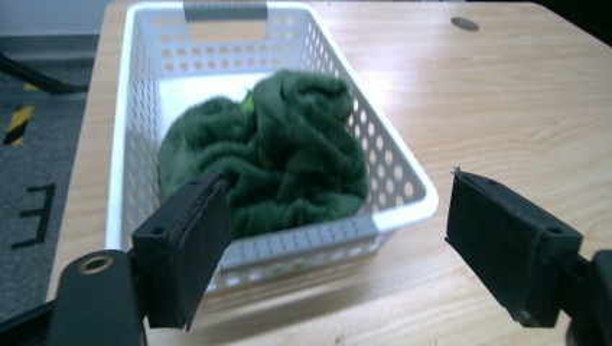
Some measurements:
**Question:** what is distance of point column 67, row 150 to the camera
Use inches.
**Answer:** 39.1in

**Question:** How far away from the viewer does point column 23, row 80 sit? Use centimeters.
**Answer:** 105.5cm

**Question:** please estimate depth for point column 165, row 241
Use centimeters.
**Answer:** 6.4cm

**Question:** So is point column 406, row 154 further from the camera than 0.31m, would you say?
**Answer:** no

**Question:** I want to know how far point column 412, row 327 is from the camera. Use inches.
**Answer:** 8.1in

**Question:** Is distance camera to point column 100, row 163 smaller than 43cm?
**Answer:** yes

